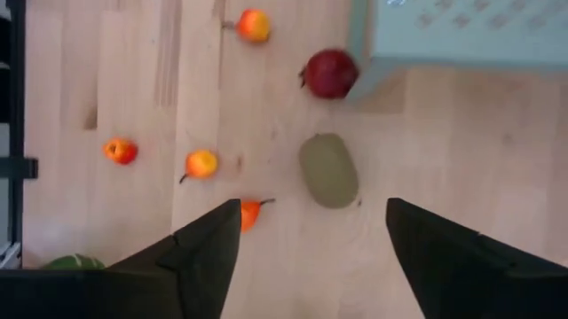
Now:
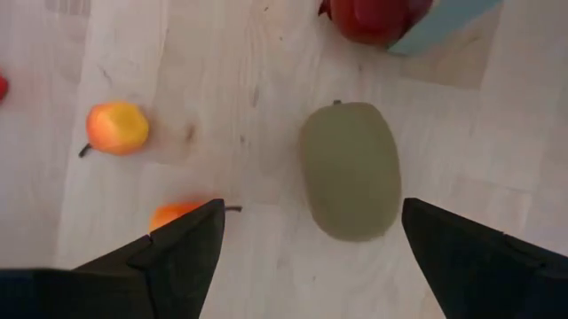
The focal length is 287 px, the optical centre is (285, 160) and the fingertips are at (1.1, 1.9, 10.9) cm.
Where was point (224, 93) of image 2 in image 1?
[255, 137]
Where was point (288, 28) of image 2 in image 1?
[286, 96]
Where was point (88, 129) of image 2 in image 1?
[186, 167]
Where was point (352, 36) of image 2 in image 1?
[321, 96]
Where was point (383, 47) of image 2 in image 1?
[340, 99]
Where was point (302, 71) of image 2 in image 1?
[297, 118]
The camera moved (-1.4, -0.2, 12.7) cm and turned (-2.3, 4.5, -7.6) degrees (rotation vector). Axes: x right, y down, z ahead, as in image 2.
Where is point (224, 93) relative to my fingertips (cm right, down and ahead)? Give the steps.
In image 1: (255, 137)
Lens distortion: small
Without the rotation = (255, 137) rotated by (2.3, -4.5, 7.6) degrees = (236, 120)
Parallax in y = 120 − 93 = 27 px
Pixels from centre = 120 − 160 = -40 px
Depth = (focal length × move down − pixels from centre × move ahead) / parallax = (287 × (-0.2) − (-40) × 12.7) / 27 = (-57.4 − (-508)) / 27 = 450.6 / 27 = 16.7 cm
Right of the camera = (x − centre x) × depth / focal length = (224 − 285) × 16.7 / 287 = -3.5 cm
Down from the camera = (y − centre y) × depth / focal length = (93 − 160) × 16.7 / 287 = -3.9 cm
From the fingertips = (right, down, depth) − fingertips = (-3.5, -3.9, 16.7) − (1.1, 1.9, 10.9) = (-4.6, -5.8, 5.8) cm
If I closed now, would that point be between the fingertips? no
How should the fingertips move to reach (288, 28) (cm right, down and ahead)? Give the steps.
In image 1: (286, 96)
Lens distortion: small
Without the rotation = (286, 96) rotated by (2.3, -4.5, 7.6) degrees = (273, 83)
Parallax in y = 83 − 28 = 55 px
Pixels from centre = 83 − 160 = -77 px
Depth = (focal length × move down − pixels from centre × move ahead) / parallax = (287 × (-0.2) − (-77) × 12.7) / 55 = (-57.4 − (-977.9)) / 55 = 920.5 / 55 = 16.7 cm
Right of the camera = (x − centre x) × depth / focal length = (288 − 285) × 16.7 / 287 = 0.2 cm
Down from the camera = (y − centre y) × depth / focal length = (28 − 160) × 16.7 / 287 = -7.7 cm
From the fingertips = (right, down, depth) − fingertips = (0.2, -7.7, 16.7) − (1.1, 1.9, 10.9) = (-0.9, -9.6, 5.8) cm
If I closed now, would that point be between the fingertips? no
